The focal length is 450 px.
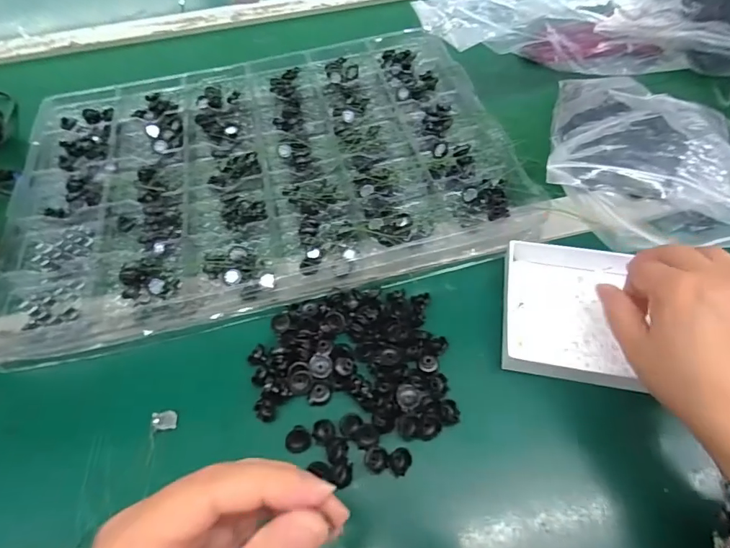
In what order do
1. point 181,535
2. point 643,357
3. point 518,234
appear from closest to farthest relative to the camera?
point 181,535 < point 643,357 < point 518,234

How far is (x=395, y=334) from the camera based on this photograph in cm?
33.4

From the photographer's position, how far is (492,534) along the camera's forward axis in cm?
42.3

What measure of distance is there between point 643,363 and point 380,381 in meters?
0.16

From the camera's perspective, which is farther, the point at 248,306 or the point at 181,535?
the point at 248,306

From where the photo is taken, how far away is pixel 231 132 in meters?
0.46

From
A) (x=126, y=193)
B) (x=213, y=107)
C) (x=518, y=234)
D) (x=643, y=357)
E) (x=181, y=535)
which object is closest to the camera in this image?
(x=181, y=535)

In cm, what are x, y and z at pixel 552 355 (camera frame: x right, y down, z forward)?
(13.6, 5.8, 32.6)

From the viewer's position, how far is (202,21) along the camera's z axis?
61.8 cm

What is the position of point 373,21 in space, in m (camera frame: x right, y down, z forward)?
(0.013, -0.367, 0.629)

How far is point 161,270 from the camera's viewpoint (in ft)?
1.21

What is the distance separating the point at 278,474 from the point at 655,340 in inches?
8.21

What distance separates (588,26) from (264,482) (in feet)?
1.98

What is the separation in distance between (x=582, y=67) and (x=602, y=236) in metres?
0.27

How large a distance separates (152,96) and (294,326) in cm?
33.0

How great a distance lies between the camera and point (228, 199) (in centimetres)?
40.6

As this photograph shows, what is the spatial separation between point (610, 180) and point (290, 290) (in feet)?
0.81

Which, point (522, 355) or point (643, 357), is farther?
point (522, 355)

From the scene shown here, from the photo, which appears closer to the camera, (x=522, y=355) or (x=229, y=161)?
(x=522, y=355)

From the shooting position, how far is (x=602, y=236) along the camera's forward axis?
0.36 metres

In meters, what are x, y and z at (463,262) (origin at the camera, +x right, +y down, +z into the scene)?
(0.084, -0.010, 0.380)

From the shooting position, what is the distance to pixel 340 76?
49.6cm

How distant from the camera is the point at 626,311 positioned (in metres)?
0.27
